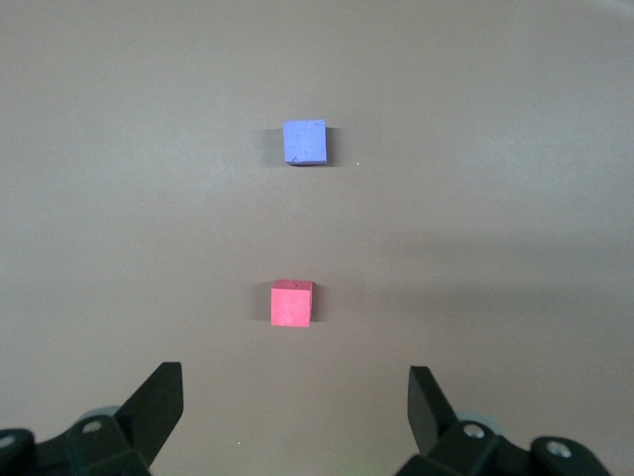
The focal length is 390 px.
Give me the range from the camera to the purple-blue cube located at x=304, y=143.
Roughly 55.9 cm

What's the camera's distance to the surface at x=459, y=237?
Roughly 62.6 cm

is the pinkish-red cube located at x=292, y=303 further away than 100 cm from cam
Nope

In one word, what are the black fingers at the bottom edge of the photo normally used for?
Gripping

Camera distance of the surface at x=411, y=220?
Roughly 62.5 cm

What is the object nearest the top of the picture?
A blue cube

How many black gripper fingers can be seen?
There are two black gripper fingers.

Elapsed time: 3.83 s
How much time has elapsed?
The elapsed time is 3.83 s.

